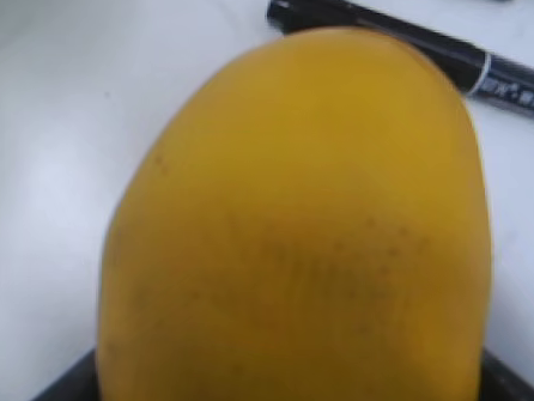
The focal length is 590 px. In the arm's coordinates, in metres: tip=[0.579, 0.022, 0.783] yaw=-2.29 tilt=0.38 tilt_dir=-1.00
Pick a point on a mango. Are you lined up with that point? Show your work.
Mango: at (299, 280)
Where the gripper would land: (284, 379)
Error right in the image ≈ -0.004 m
Error up in the image ≈ 0.024 m
Image right, in the arm's axes = (cos(yaw), sin(yaw)) = (cos(-2.29), sin(-2.29)) = (-0.659, -0.752)
Image up, in the arm's axes = (-sin(yaw), cos(yaw)) = (0.752, -0.659)
Move = error right × image right + error up × image up = -0.004 × (-0.659, -0.752) + 0.024 × (0.752, -0.659) = (0.021, -0.013) m
Target = tip + move = (0.579, 0.022) + (0.021, -0.013) = (0.600, 0.009) m
Distance to move = √(0.021² + (-0.013)²) = 0.025 m
Lined up (within 0.02 m)? 0.025 ≥ 0.02, so no
